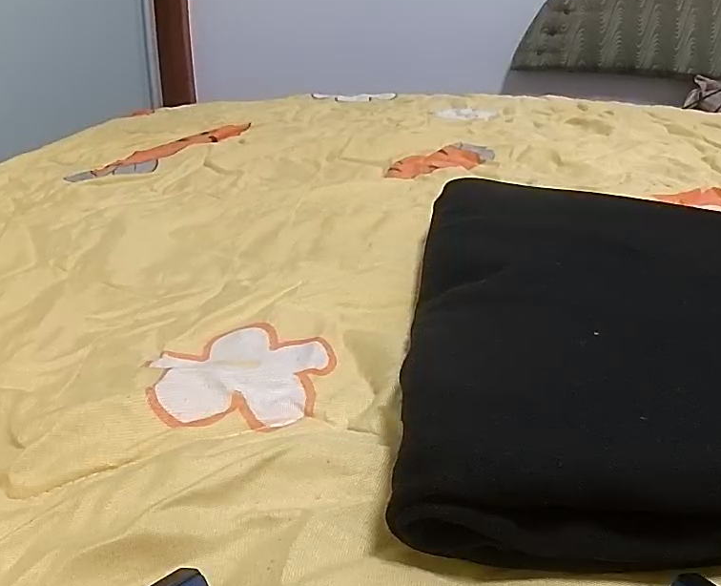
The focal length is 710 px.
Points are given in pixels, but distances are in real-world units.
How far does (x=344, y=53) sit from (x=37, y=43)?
0.662 metres

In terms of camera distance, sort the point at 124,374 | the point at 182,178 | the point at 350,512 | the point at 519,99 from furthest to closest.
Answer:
the point at 519,99 > the point at 182,178 > the point at 124,374 > the point at 350,512

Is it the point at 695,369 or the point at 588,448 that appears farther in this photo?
the point at 695,369

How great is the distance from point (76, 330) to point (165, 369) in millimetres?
65

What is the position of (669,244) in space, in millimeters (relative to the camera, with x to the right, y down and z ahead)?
(117, -21, 257)

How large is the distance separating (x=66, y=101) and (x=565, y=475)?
4.194ft

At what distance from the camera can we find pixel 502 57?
1.436 metres

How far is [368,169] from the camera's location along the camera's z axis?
0.488 m

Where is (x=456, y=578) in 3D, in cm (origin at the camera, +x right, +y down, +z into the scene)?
(2.0, 6.0, 14.1)

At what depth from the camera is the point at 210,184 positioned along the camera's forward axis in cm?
47.0

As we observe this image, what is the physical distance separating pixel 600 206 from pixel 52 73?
1.134 metres

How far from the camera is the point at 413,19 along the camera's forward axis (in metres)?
1.448

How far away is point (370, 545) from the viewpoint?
15.0 centimetres

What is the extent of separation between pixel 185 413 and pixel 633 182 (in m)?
0.339

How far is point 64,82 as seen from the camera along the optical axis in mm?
1188

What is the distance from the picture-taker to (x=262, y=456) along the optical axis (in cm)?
17.6

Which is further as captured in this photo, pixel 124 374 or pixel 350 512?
pixel 124 374

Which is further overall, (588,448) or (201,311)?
(201,311)

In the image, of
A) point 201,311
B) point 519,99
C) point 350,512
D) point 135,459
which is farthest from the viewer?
point 519,99

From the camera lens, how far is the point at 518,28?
1.404 metres

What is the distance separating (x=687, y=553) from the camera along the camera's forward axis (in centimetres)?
13.2

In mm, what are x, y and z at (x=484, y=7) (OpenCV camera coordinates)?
(241, -608, 1405)

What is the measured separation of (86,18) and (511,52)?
0.854m
